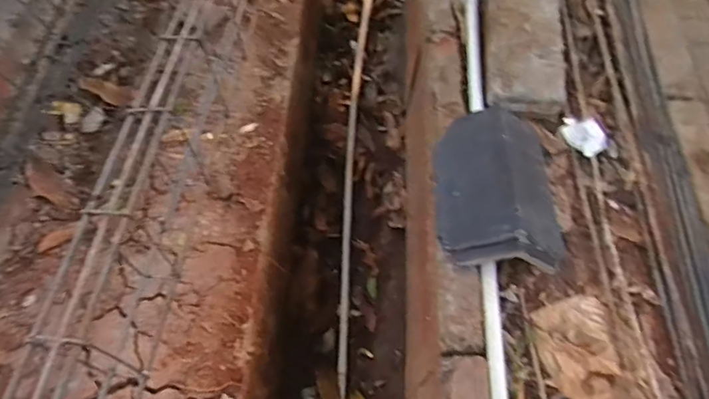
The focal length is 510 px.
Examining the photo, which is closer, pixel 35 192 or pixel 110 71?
pixel 35 192

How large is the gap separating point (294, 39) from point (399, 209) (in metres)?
0.61

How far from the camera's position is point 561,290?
0.98m

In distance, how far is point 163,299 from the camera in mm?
1055

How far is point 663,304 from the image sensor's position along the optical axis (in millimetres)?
945

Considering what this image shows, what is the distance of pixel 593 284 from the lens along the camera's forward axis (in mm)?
989

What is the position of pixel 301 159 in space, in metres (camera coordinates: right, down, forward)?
(-0.168, -0.126, 1.626)

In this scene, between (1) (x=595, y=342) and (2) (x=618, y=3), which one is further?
(2) (x=618, y=3)

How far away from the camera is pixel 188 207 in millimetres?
1201

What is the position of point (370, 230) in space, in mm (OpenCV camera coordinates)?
(51, 97, 1605)

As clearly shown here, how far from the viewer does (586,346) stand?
91.3 cm

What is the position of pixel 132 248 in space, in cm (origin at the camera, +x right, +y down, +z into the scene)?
(-47.0, 10.4, 108.4)

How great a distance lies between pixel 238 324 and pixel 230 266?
130 millimetres

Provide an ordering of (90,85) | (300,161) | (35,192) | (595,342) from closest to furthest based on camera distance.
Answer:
(595,342) → (35,192) → (90,85) → (300,161)

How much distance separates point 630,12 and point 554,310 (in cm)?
74.2

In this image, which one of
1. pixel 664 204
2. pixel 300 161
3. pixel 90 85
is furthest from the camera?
pixel 300 161

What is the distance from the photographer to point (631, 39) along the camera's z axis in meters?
1.19

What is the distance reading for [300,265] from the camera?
1512 mm

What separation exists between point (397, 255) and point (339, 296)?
0.22 metres

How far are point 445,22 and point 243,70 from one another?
53.5cm

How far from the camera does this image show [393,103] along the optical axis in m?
1.82

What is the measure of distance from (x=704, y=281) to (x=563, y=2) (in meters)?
0.74
